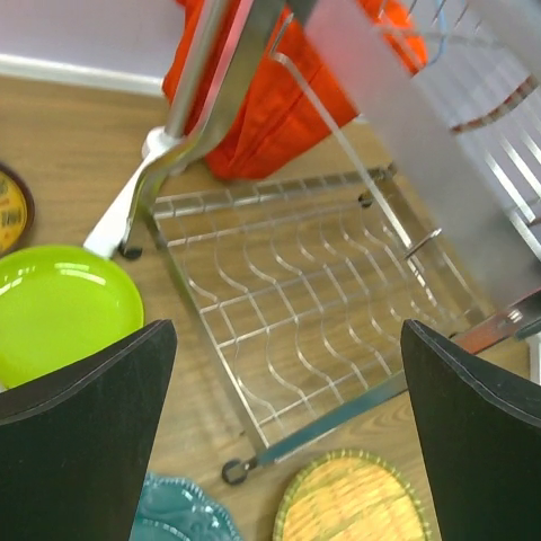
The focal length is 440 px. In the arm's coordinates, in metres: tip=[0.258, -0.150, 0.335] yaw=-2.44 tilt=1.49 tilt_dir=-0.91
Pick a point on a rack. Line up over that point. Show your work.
Rack: pixel (300, 275)
Where the gripper would land: (138, 483)
Error right in the picture: about 0.152 m
Error up in the picture: about 0.262 m
Picture right, in the arm's axes = (cos(yaw), sin(yaw)) = (cos(-2.44), sin(-2.44)) = (-0.764, -0.645)
Picture up, in the arm's axes = (-sin(yaw), cos(yaw)) = (0.645, -0.764)
Move = error right * picture right + error up * picture up = 0.152 * (-0.764, -0.645) + 0.262 * (0.645, -0.764) = (0.053, -0.298) m
Target = tip + move = (0.258, -0.150) + (0.053, -0.298) = (0.311, -0.448) m
Distance to move = sqrt(0.053^2 + (-0.298)^2) = 0.303 m
Lined up to begin with (within 0.02 m)? 0.303 >= 0.02, so no
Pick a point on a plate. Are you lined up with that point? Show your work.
Plate: pixel (45, 307)
Where the gripper would land: (138, 483)
Error right in the picture: about -0.117 m
Error up in the picture: about 0.145 m
Picture right, in the arm's axes = (cos(yaw), sin(yaw)) = (cos(-2.44), sin(-2.44)) = (-0.764, -0.645)
Picture up, in the arm's axes = (-sin(yaw), cos(yaw)) = (0.645, -0.764)
Move = error right * picture right + error up * picture up = -0.117 * (-0.764, -0.645) + 0.145 * (0.645, -0.764) = (0.183, -0.035) m
Target = tip + move = (0.258, -0.150) + (0.183, -0.035) = (0.441, -0.185) m
Distance to move = sqrt(0.183^2 + (-0.035)^2) = 0.186 m
Lined up (within 0.02 m)? 0.186 >= 0.02, so no
